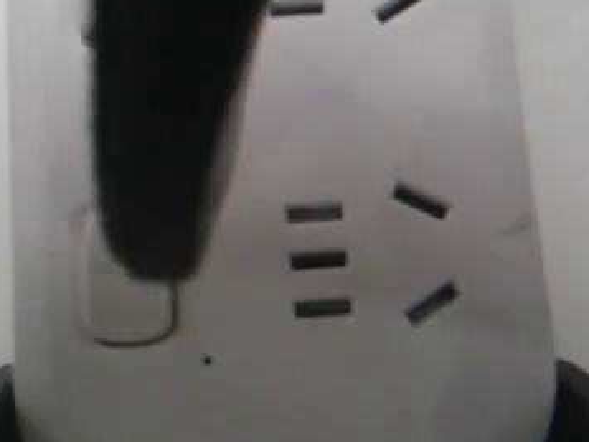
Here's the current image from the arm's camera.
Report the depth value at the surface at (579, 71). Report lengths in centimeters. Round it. I'd estimate 15 centimeters.
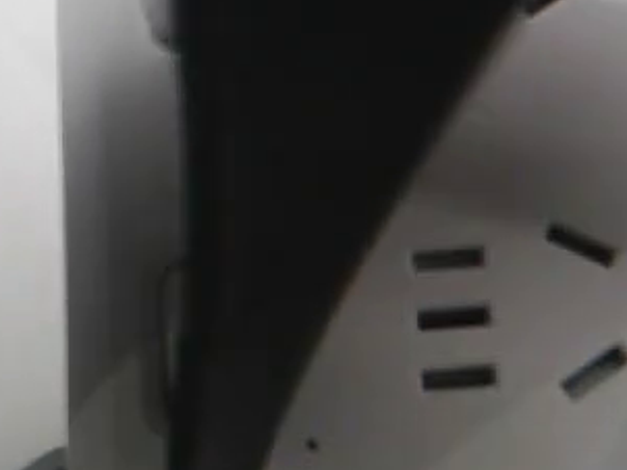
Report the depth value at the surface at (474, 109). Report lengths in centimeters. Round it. I'd estimate 10 centimeters.
